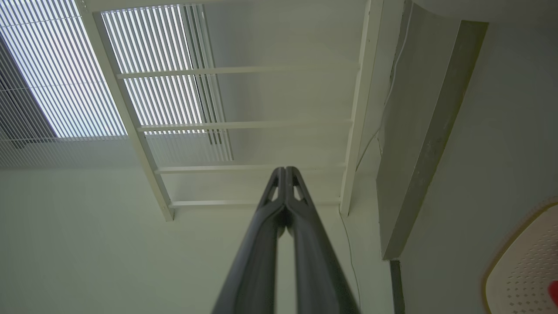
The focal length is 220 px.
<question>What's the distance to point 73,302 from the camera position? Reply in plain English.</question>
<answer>Maybe 92.6 cm.</answer>
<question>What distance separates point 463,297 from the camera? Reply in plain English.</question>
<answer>Estimated at 57.7 cm.</answer>
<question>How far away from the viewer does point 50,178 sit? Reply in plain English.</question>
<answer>Looks like 111.7 cm.</answer>
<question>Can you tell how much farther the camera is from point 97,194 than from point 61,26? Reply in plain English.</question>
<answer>Roughly 24.0 cm farther from the camera.</answer>
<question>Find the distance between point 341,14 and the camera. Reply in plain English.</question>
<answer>About 79.4 cm.</answer>
